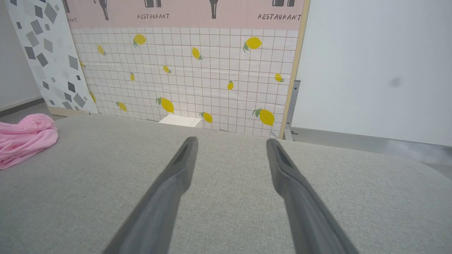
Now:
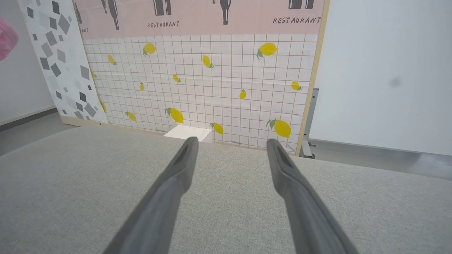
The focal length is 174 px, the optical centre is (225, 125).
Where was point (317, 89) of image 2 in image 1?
[299, 81]
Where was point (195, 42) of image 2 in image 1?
[184, 35]
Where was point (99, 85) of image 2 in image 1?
[89, 76]
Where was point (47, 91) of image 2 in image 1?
[33, 81]
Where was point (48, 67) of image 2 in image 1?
[34, 57]
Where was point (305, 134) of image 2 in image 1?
[288, 122]
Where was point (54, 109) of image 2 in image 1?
[41, 99]
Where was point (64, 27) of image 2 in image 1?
[50, 16]
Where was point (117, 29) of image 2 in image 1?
[106, 19]
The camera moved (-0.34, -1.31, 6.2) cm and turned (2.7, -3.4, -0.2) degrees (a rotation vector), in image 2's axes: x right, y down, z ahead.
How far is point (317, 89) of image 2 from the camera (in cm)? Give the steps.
Match in image 1: (299, 81)
Lens distortion: small
Corrected for the turn = (299, 81) rotated by (-2.7, 3.4, 0.2) degrees = (311, 89)
Shift in x = 311 - 317 = -6 px, too small to triangulate
Depth ~ 86.5 cm
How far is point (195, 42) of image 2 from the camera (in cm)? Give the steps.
Match in image 1: (184, 35)
Lens distortion: small
Corrected for the turn = (184, 35) rotated by (-2.7, 3.4, 0.2) degrees = (196, 46)
Shift in y = 46 - 42 = 4 px, too small to triangulate
Depth ~ 80.0 cm
